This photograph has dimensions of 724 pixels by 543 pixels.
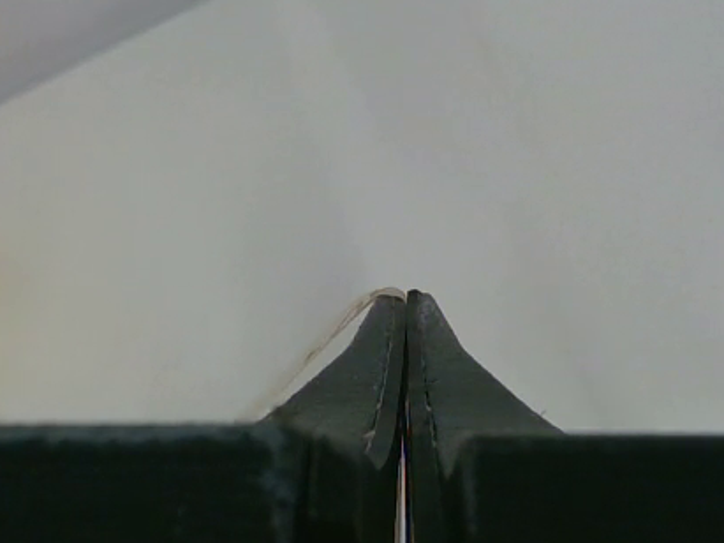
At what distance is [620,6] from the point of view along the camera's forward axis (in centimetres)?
47.7

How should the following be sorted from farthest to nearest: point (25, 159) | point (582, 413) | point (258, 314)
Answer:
point (25, 159), point (258, 314), point (582, 413)

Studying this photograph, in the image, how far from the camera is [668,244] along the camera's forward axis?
405 mm

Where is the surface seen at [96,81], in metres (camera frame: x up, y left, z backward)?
(0.168, 0.234, -0.608)

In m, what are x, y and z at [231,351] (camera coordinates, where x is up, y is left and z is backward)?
(-0.052, 0.086, -0.467)

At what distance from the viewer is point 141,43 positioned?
609 mm

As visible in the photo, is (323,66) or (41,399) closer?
(41,399)

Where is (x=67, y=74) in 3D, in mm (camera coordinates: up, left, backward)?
(178, 265, -622)

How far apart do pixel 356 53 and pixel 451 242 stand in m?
0.185

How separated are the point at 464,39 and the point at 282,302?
0.239 meters

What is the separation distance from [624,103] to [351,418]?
1.404 feet

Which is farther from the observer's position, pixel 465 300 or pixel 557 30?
pixel 557 30

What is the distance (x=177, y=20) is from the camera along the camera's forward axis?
0.607 metres

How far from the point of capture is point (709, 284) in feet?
1.276

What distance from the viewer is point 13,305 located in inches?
21.18

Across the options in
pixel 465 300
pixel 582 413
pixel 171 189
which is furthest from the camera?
pixel 171 189

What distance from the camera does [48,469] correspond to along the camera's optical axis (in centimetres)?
3.4

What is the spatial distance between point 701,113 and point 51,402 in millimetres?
483

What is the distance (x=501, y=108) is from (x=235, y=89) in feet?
0.718

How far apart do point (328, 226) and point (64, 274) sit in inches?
8.35

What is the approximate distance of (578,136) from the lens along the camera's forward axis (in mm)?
450

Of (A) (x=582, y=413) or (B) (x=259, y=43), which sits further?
(B) (x=259, y=43)

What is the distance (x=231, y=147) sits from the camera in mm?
534
